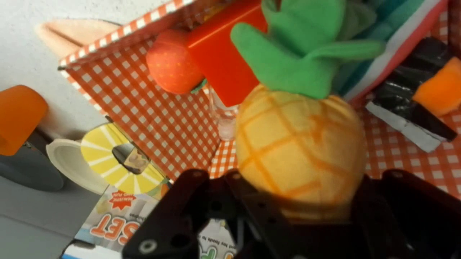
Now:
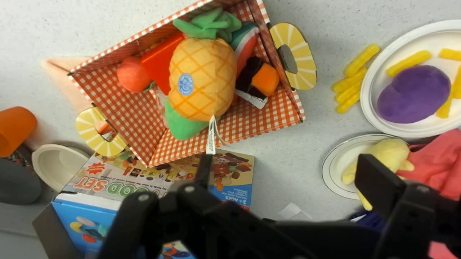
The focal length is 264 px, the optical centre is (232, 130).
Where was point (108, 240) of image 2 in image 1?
on the gripper
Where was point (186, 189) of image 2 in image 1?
on the gripper
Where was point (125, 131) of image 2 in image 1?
[162, 157]
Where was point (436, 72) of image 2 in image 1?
out of view
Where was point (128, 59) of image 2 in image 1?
[165, 35]
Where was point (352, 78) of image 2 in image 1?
out of view
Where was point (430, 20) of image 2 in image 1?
out of view
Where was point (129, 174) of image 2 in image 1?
hidden
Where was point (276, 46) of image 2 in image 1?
out of view
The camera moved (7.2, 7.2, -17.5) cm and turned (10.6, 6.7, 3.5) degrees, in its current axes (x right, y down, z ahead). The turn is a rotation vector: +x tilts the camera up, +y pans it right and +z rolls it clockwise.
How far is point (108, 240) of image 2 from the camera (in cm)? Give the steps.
Same point in image 1: it moves with the camera, so can't triangulate
Estimated depth ≈ 8.7 cm
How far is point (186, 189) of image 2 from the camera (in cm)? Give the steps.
Same point in image 1: it moves with the camera, so can't triangulate
Estimated depth ≈ 11.4 cm
